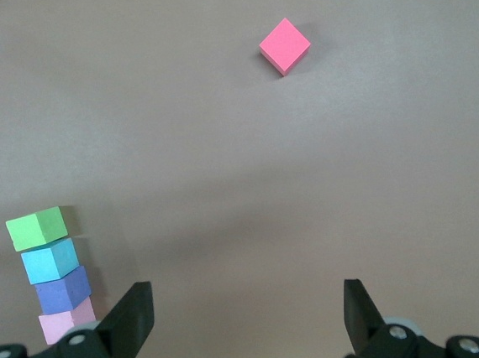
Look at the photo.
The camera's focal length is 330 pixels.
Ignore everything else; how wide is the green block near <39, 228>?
57 mm.

